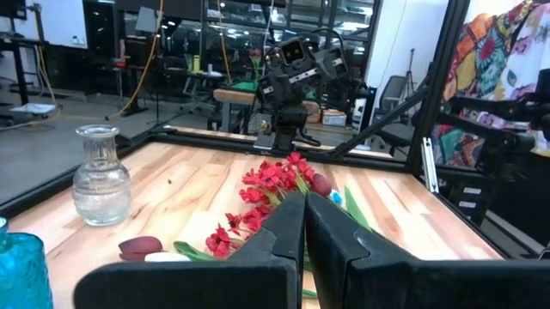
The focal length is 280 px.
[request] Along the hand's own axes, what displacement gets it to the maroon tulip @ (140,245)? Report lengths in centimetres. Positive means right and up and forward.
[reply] -17.0, -15.1, 16.9
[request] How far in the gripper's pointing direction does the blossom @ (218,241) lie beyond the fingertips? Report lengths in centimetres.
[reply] 19.7
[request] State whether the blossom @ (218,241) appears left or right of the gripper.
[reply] left
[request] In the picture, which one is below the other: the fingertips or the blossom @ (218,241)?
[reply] the blossom @ (218,241)
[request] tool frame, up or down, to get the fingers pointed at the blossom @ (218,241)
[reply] down
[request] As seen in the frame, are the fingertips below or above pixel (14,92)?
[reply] below
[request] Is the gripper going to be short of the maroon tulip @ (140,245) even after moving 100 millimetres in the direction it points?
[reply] yep
